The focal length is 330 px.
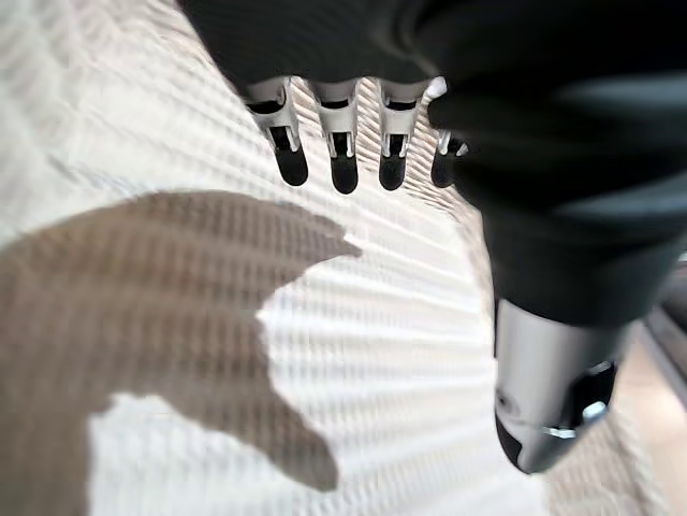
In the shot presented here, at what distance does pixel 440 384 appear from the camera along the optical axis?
0.206 meters

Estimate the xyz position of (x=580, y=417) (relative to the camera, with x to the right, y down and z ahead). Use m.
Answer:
(0.047, 0.029, 0.070)

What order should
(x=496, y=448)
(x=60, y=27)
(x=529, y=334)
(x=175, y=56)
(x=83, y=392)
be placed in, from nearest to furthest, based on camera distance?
(x=529, y=334)
(x=83, y=392)
(x=60, y=27)
(x=175, y=56)
(x=496, y=448)

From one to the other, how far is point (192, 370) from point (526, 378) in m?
0.099

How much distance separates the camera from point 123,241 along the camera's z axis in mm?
113

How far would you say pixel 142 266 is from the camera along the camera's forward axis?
114mm

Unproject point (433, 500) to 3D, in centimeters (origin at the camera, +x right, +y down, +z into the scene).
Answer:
(4.0, 10.9, 16.5)

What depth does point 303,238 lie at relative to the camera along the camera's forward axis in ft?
0.580

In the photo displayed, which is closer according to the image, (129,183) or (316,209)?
(129,183)

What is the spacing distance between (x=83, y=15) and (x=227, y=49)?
0.111 m

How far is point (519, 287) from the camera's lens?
2.46 inches

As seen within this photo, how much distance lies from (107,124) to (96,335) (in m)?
0.078

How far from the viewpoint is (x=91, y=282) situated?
0.102 m

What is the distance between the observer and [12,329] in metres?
0.087

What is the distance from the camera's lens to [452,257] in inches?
10.91

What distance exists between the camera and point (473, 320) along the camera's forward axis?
10.32 inches

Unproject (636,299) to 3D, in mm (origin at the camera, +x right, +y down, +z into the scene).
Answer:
(47, 4, 55)

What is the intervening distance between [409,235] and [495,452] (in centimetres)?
15.3

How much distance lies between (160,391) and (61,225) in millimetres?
59

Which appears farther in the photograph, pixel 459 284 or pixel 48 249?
pixel 459 284

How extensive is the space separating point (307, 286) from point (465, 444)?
0.133m

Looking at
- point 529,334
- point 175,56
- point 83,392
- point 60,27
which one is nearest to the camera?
point 529,334

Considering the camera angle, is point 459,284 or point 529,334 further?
point 459,284
